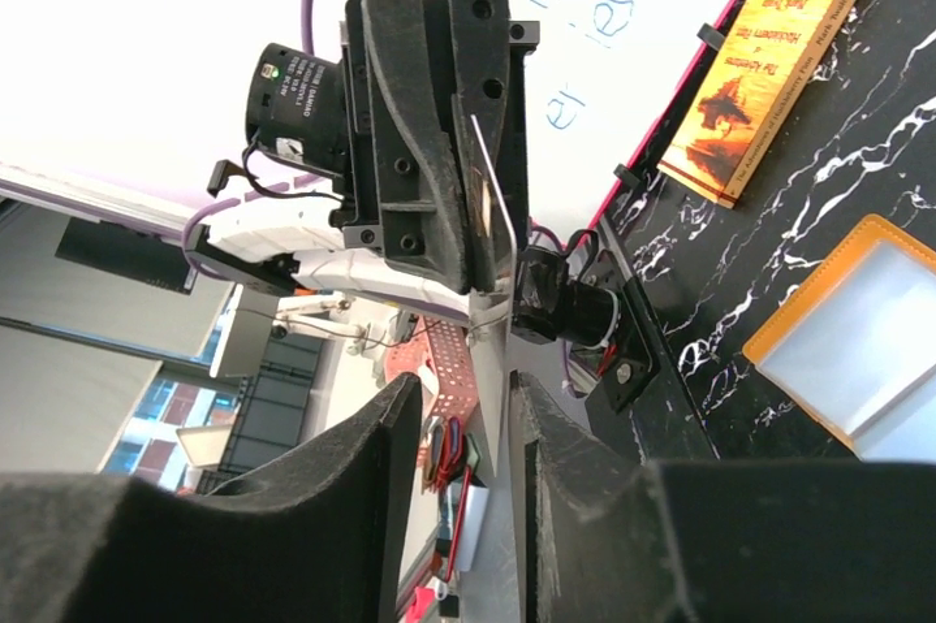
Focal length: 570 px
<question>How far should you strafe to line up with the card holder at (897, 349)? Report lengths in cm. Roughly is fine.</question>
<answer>21 cm to the right.</answer>
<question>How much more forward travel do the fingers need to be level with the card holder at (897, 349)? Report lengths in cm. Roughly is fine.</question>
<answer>8 cm.</answer>
